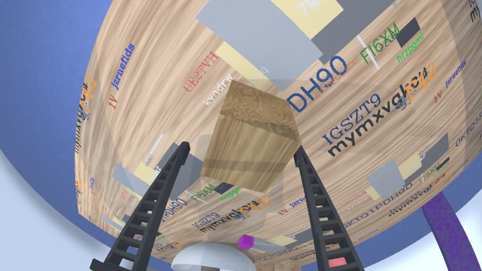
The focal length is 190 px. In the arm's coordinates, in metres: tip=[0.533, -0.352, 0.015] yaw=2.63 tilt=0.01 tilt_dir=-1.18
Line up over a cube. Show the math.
Cube: at (288, 270)
Going straight down, the gripper lands at: (243, 117)
Gap right in the picture ≈ 0.091 m
Gap up in the picture ≈ -0.381 m
Picture right, in the arm's axes = (cos(yaw), sin(yaw)) = (cos(2.63), sin(2.63)) = (-0.872, 0.490)
Picture up, in the arm's axes = (-sin(yaw), cos(yaw)) = (-0.490, -0.872)
Move = gap right × picture right + gap up × picture up = 0.091 × (-0.872, 0.490) + (-0.381) × (-0.490, -0.872) = (0.107, 0.377) m
New position = tip + move = (0.533, -0.352) + (0.107, 0.377) = (0.640, 0.025) m
Distance to move = √(0.107² + 0.377²) = 0.392 m
Lined up before the move (within 0.02 m)? 0.392 ≥ 0.02, so no
